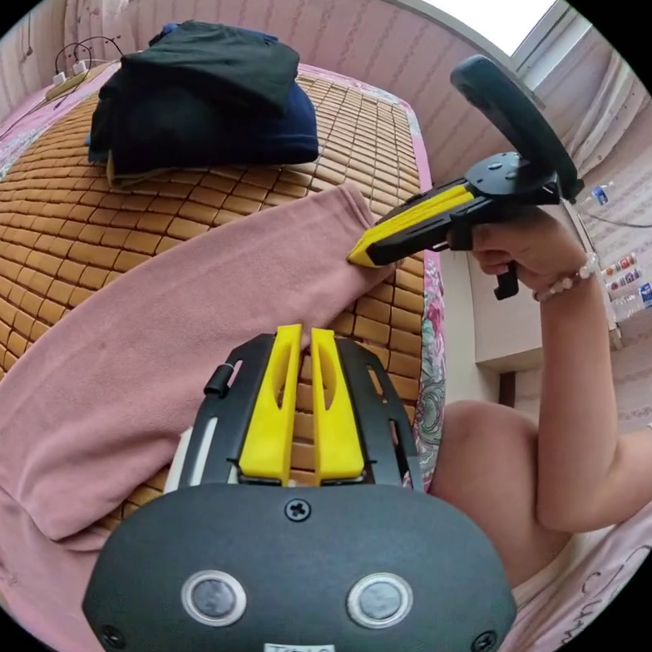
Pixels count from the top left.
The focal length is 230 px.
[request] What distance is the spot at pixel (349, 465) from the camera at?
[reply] 2.5 inches.
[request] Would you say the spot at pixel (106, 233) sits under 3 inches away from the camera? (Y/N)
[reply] N.
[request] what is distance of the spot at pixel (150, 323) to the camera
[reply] 7.2 inches.
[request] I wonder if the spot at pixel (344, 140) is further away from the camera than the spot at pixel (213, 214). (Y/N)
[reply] Y.
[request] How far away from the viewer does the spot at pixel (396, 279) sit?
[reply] 11.6 inches.
